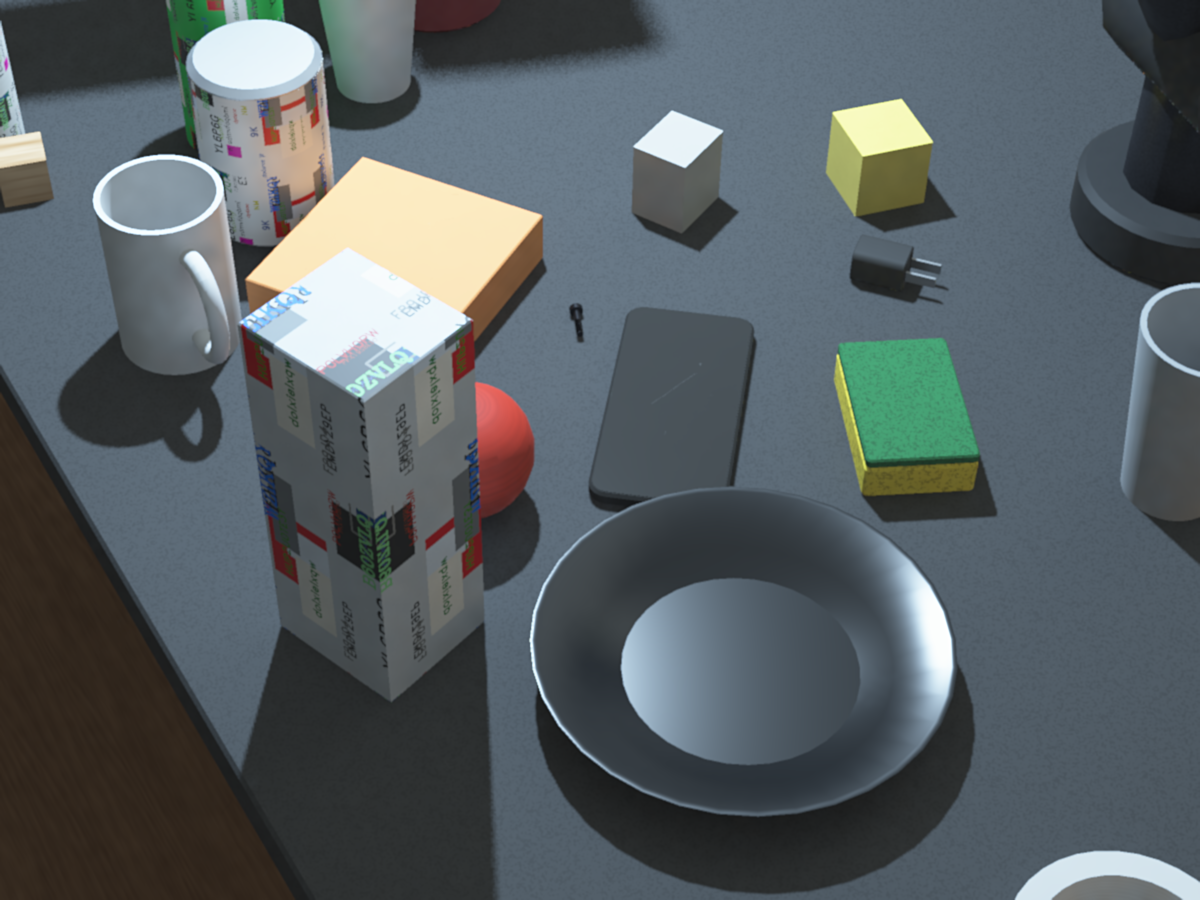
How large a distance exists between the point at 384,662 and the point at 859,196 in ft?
1.444

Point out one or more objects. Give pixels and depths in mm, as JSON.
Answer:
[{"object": "phone", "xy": [672, 406], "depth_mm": 1108}, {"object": "sponge", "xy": [905, 417], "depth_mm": 1078}]

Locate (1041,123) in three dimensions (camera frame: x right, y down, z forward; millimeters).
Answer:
(273, -202, 1304)

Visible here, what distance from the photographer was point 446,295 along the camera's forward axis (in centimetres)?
113.4

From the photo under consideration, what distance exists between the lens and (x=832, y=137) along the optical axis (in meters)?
1.243

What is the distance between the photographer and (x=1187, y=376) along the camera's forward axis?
3.243ft

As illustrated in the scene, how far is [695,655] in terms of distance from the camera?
0.994m

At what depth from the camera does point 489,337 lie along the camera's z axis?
3.796 feet

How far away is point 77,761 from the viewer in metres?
1.775

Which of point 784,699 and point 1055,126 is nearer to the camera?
point 784,699

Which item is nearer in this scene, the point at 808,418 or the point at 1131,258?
the point at 808,418

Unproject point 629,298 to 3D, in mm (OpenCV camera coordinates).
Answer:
(17, -85, 1182)

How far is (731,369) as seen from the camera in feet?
3.705

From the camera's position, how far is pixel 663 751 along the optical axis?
3.119 feet

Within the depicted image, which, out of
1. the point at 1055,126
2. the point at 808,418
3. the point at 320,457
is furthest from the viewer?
the point at 1055,126

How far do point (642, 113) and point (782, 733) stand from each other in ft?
1.591

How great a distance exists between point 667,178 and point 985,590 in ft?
1.048

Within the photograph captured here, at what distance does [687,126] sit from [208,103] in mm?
273
